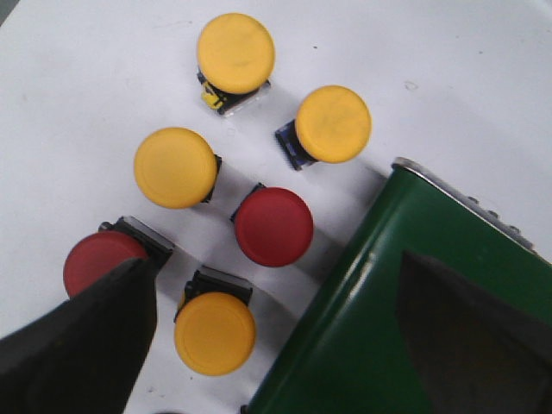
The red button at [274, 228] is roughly 3.7cm across.
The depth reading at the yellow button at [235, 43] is 20.4cm.
